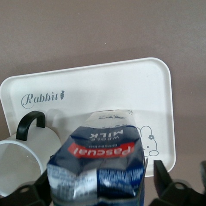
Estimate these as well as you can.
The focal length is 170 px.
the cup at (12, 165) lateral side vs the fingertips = Left
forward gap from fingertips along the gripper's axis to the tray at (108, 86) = 5 inches
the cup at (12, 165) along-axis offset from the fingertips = 5 inches
